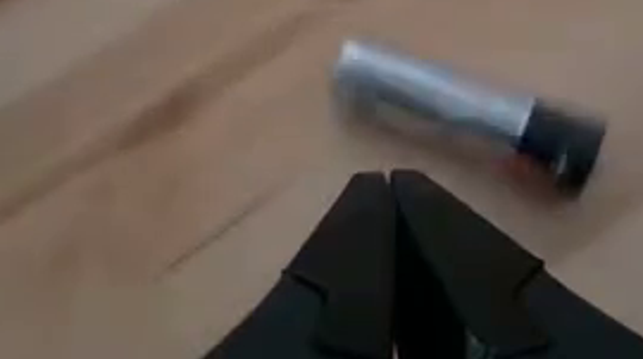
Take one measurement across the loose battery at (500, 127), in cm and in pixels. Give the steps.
Actual size ≈ 4.9 cm
Edges: (334, 71), (595, 159)
Apparent size = √((595 - 334)² + (159 - 71)²) = 275 px
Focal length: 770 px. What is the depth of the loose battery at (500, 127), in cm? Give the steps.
Depth = focal length × actual size / apparent size = 770 × 4.9 / 275 = 13.7 cm
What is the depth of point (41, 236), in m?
0.15
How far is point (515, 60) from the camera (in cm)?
15.2
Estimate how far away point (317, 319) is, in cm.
6.5
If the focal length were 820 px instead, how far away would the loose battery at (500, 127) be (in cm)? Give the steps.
Depth = focal length × actual size / apparent size = 820 × 4.9 / 275 = 14.6 cm
